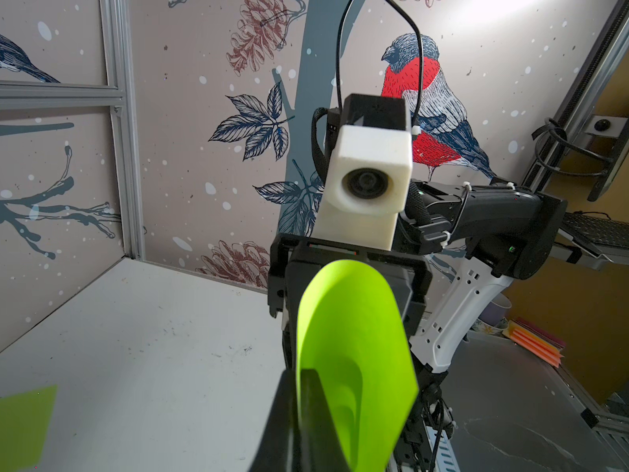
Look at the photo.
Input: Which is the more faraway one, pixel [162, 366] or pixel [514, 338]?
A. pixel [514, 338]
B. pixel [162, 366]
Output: A. pixel [514, 338]
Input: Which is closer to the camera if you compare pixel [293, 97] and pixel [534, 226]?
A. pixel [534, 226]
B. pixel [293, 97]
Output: A. pixel [534, 226]
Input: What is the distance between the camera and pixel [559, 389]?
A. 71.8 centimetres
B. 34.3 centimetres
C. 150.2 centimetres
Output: A. 71.8 centimetres
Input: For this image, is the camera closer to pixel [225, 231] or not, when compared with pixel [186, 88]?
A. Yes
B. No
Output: B. No
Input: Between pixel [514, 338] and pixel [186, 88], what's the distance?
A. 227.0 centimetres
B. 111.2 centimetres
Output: B. 111.2 centimetres
